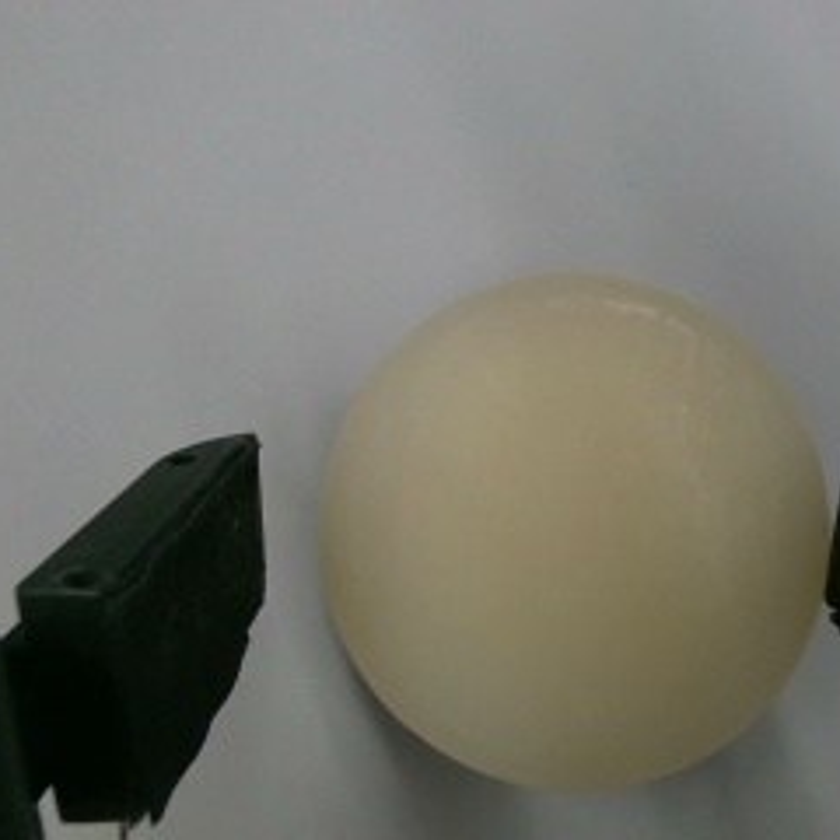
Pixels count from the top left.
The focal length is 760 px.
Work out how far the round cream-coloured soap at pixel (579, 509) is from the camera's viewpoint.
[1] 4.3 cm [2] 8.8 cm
2
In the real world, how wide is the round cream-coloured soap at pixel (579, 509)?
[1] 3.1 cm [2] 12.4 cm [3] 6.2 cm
3
